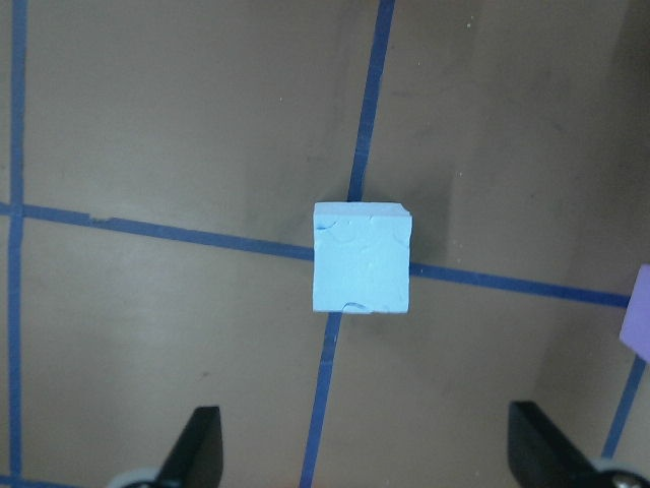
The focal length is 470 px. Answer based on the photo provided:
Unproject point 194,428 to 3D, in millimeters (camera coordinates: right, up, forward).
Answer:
(-36, -51, 130)

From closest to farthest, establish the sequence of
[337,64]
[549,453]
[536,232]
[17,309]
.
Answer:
[549,453] → [337,64] → [536,232] → [17,309]

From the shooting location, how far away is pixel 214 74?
32.0cm

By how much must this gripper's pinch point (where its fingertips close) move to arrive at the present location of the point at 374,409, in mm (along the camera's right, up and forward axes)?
(26, -74, 217)

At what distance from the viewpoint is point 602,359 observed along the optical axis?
0.361 meters

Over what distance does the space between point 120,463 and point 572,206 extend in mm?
410

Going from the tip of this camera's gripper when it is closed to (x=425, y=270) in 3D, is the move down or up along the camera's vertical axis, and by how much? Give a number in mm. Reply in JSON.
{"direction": "up", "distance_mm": 38}

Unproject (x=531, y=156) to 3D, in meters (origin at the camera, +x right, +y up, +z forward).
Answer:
(0.141, 0.061, 0.327)

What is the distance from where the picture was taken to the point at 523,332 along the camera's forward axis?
358 mm

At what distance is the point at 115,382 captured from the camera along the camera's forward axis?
0.378m

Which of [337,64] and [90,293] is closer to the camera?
[337,64]

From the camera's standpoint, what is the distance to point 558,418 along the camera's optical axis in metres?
0.375

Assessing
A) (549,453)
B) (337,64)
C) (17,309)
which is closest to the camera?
(549,453)

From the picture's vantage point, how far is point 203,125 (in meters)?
0.328

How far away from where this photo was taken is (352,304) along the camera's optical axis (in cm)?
29.3

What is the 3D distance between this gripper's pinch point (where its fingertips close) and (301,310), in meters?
0.202

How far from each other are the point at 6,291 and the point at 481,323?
0.364m

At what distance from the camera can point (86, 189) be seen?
341 millimetres

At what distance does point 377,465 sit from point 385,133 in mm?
266

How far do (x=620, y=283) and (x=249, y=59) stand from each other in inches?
12.19

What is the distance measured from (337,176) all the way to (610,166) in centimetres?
19.0

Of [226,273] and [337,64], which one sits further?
[226,273]

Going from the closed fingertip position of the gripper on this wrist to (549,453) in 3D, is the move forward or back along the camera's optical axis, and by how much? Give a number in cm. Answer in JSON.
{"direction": "back", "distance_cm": 4.3}

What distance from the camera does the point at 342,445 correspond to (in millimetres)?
386

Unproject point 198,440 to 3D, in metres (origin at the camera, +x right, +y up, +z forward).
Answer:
(-0.034, -0.051, 0.123)

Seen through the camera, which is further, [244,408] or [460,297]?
[244,408]

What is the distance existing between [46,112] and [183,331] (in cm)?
18.5
